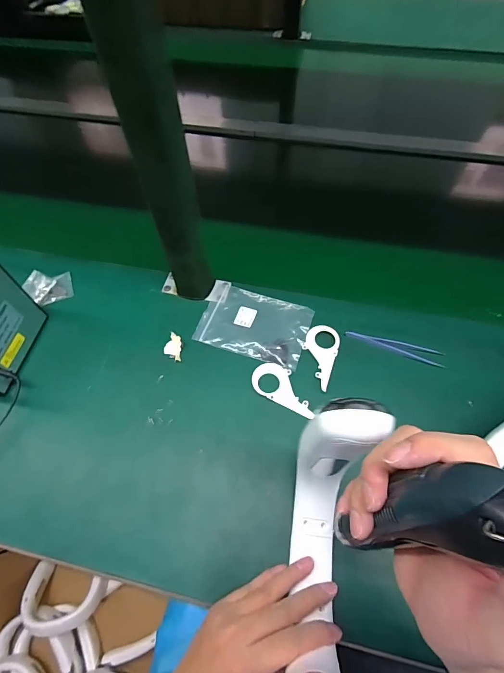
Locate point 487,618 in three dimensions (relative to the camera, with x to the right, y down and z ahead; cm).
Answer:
(10.2, 12.3, 15.3)

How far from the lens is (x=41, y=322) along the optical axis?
50.2cm

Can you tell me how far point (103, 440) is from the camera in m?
0.427

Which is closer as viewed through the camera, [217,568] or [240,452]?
[217,568]

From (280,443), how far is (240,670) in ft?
0.638

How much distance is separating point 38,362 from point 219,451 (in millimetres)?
280

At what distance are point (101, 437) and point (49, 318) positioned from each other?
0.671ft

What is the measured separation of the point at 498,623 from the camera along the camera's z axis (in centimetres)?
14.7

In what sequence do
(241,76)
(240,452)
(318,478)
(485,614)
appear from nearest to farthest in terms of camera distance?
(485,614) → (318,478) → (240,452) → (241,76)

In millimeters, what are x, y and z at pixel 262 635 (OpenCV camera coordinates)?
(8, 244, 287)

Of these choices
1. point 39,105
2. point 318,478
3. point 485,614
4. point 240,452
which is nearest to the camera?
point 485,614

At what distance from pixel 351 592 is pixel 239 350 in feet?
0.947

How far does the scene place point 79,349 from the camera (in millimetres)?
492

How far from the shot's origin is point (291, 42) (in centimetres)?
99.9

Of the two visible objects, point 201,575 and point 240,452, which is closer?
point 201,575

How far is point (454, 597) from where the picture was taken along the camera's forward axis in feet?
0.565

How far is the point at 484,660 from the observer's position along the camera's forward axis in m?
0.153

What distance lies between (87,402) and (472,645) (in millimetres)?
429

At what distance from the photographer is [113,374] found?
1.545 feet

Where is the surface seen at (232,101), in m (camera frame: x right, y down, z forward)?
(-0.066, -0.789, 1.183)

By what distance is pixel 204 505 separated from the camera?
1.247 ft

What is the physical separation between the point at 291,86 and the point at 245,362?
41.72 inches

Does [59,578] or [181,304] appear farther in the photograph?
[59,578]
